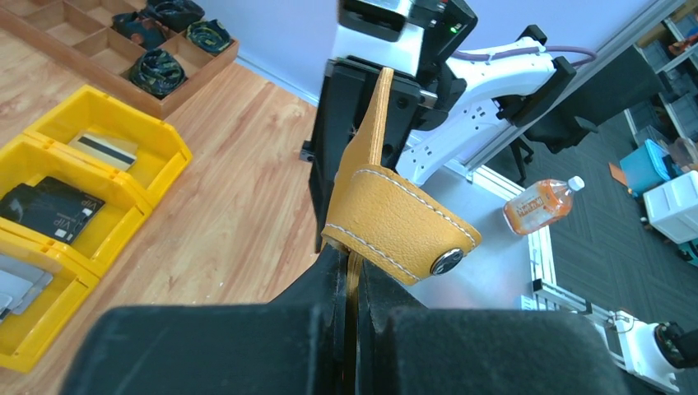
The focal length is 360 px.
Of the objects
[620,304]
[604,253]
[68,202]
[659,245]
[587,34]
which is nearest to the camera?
[68,202]

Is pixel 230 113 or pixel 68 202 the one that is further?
pixel 230 113

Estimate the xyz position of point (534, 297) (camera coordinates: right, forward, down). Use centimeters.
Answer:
(43.6, 85.8, 23.4)

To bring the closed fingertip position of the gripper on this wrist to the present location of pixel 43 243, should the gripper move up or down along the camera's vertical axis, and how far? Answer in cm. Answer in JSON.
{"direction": "down", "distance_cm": 3.1}

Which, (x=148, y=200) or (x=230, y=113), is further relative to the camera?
(x=230, y=113)

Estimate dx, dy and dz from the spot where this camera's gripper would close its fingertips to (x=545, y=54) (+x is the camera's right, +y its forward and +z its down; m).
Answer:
(0.251, 0.315, -0.212)

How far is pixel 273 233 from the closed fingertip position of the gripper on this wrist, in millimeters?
516

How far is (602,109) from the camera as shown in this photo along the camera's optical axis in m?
2.122

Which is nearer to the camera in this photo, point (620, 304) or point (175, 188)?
point (175, 188)

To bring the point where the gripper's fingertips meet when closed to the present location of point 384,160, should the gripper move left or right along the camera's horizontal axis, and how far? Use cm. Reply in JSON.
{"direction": "right", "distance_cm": 2.1}

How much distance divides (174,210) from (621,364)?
1.032 metres

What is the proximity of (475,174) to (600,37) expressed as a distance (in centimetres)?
42.5

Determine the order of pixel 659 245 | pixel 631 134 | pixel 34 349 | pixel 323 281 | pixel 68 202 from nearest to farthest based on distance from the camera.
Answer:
pixel 323 281 → pixel 34 349 → pixel 68 202 → pixel 659 245 → pixel 631 134

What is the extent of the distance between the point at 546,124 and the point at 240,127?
2112mm

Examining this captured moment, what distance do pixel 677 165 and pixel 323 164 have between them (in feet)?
14.442

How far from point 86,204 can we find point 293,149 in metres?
0.376

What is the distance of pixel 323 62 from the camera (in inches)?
34.21

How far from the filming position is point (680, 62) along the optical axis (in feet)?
13.162

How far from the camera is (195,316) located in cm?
3.3

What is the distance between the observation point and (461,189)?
944 millimetres

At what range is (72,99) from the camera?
0.520m

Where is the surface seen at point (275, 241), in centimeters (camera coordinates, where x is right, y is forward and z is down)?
(-14.3, 63.5, 7.2)

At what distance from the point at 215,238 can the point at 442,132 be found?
416mm

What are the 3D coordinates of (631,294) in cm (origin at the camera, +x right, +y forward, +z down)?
(200.3, 254.3, 67.3)

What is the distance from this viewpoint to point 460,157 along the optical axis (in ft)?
3.241

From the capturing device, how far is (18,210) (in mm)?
474

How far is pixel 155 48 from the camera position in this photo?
67.3 cm
